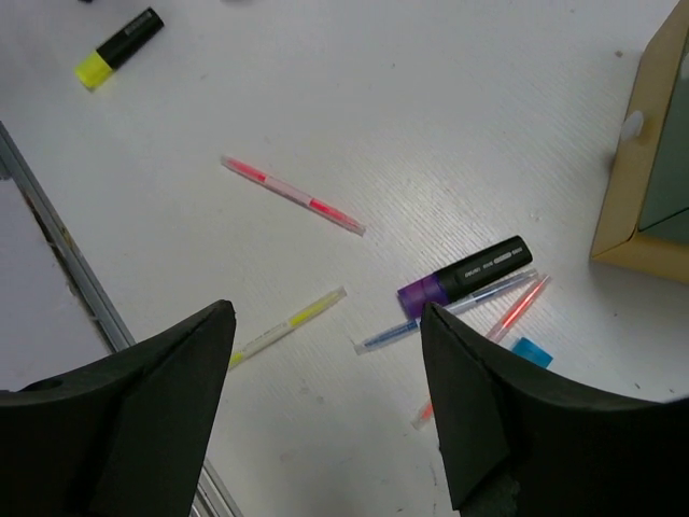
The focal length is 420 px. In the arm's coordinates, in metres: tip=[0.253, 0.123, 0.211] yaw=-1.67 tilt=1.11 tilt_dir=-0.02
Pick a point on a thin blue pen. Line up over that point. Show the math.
Thin blue pen: at (501, 288)
Going straight down, the gripper lands at: (379, 338)
Gap right in the image ≈ 0.096 m
Gap up in the image ≈ 0.037 m
Image right, in the arm's axes = (cos(yaw), sin(yaw)) = (cos(-1.67), sin(-1.67)) = (-0.099, -0.995)
Image up, in the arm's axes = (-sin(yaw), cos(yaw)) = (0.995, -0.099)
Move = gap right * image right + gap up * image up = 0.096 * (-0.099, -0.995) + 0.037 * (0.995, -0.099) = (0.027, -0.099) m
New position = tip + move = (0.253, 0.123) + (0.027, -0.099) = (0.280, 0.024) m
Distance to move = sqrt(0.027^2 + (-0.099)^2) = 0.103 m
Already lined up (within 0.02 m)? 0.103 >= 0.02, so no
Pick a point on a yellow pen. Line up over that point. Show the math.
Yellow pen: at (334, 296)
Going straight down, the gripper lands at: (379, 338)
Gap right in the image ≈ -0.037 m
Gap up in the image ≈ 0.035 m
Image right, in the arm's axes = (cos(yaw), sin(yaw)) = (cos(-1.67), sin(-1.67)) = (-0.099, -0.995)
Image up, in the arm's axes = (-sin(yaw), cos(yaw)) = (0.995, -0.099)
Move = gap right * image right + gap up * image up = -0.037 * (-0.099, -0.995) + 0.035 * (0.995, -0.099) = (0.038, 0.033) m
New position = tip + move = (0.253, 0.123) + (0.038, 0.033) = (0.291, 0.156) m
Distance to move = sqrt(0.038^2 + 0.033^2) = 0.050 m
Already lined up (within 0.02 m)? 0.050 >= 0.02, so no
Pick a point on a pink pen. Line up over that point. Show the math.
Pink pen: at (248, 171)
Going straight down, the gripper lands at: (379, 338)
Gap right in the image ≈ -0.116 m
Gap up in the image ≈ 0.150 m
Image right, in the arm's axes = (cos(yaw), sin(yaw)) = (cos(-1.67), sin(-1.67)) = (-0.099, -0.995)
Image up, in the arm's axes = (-sin(yaw), cos(yaw)) = (0.995, -0.099)
Move = gap right * image right + gap up * image up = -0.116 * (-0.099, -0.995) + 0.150 * (0.995, -0.099) = (0.161, 0.101) m
New position = tip + move = (0.253, 0.123) + (0.161, 0.101) = (0.414, 0.224) m
Distance to move = sqrt(0.161^2 + 0.101^2) = 0.190 m
Already lined up (within 0.02 m)? 0.190 >= 0.02, so no
